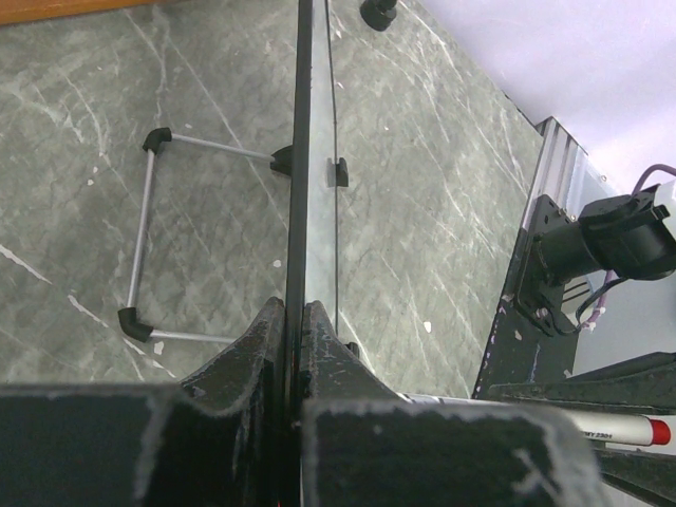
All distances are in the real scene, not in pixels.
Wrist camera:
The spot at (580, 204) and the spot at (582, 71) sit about 19.3 cm from each other.
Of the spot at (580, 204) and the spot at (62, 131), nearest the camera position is the spot at (62, 131).
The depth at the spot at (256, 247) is 35.6 cm.
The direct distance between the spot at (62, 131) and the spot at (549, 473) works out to 35.2 cm.
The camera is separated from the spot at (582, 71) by 67.8 cm.
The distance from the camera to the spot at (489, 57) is 71.6 cm.
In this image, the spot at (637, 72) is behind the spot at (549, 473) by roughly 61.7 cm.
